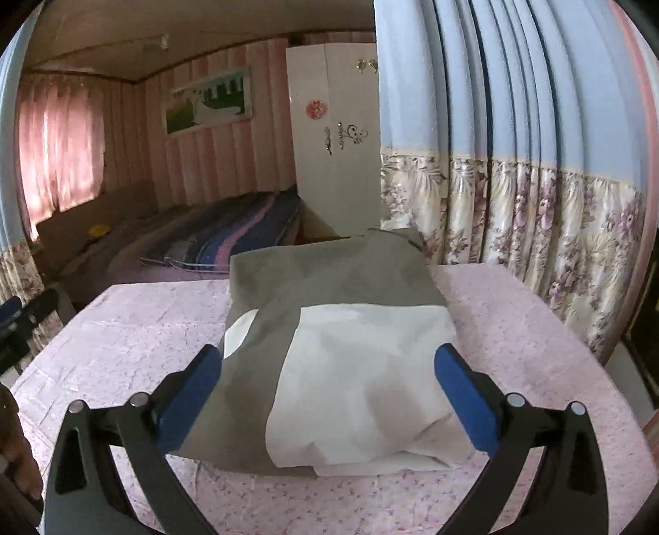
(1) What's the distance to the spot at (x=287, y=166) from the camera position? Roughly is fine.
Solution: ~3.0 metres.
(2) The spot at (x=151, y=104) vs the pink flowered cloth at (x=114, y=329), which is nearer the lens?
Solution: The pink flowered cloth at (x=114, y=329).
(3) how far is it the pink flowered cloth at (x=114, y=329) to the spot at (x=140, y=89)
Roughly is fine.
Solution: ~4.0 metres.
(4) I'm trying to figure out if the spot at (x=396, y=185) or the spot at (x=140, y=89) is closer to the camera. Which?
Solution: The spot at (x=396, y=185).
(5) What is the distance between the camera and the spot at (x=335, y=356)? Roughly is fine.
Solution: ~0.2 metres.
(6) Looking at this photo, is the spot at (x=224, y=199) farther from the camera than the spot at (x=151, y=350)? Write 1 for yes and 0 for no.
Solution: 1
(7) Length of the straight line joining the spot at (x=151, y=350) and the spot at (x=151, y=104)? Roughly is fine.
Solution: ~3.9 metres.
